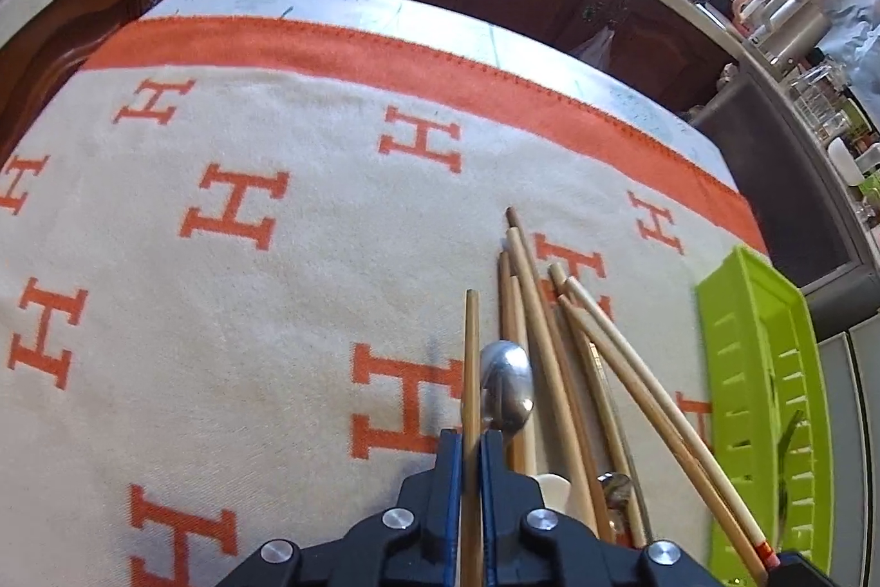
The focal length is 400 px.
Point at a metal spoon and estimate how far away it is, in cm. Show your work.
Location: (506, 374)
Opposite edges: (505, 341), (509, 440)
Size in pixels = sqrt((509 - 505)^2 + (440 - 341)^2) = 99 px
Physical size: about 3.9 cm
Distance = focal length * physical size / size in pixels = 400 * 3.9 / 99 = 15.8 cm
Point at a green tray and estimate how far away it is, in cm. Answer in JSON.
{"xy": [759, 339], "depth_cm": 18.4}
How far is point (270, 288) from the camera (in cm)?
14.3
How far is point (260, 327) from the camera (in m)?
0.14
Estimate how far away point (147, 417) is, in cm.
10.7
